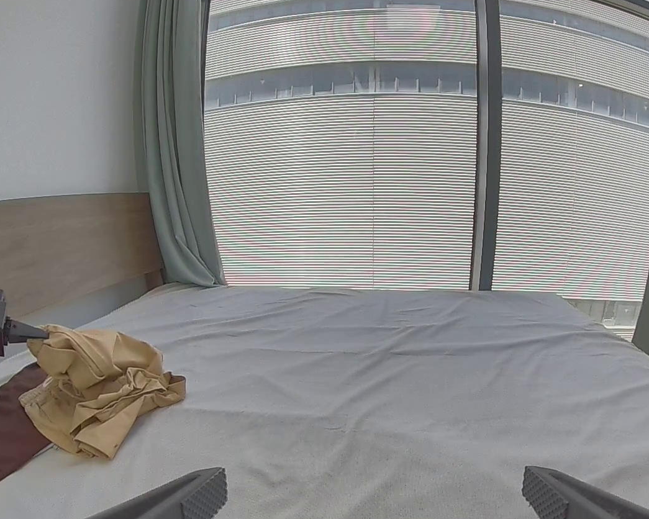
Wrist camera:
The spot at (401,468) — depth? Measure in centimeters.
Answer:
Roughly 39.0 cm.
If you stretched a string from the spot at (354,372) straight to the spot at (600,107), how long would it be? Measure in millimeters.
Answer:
Best guess: 1655 mm.
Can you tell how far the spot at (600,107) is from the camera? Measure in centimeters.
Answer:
It's about 114.0 cm away.
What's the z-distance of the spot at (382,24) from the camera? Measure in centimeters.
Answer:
About 141.1 cm from the camera.
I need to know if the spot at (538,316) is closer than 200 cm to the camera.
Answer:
yes
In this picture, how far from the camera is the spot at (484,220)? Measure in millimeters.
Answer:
Roughly 1334 mm from the viewpoint.
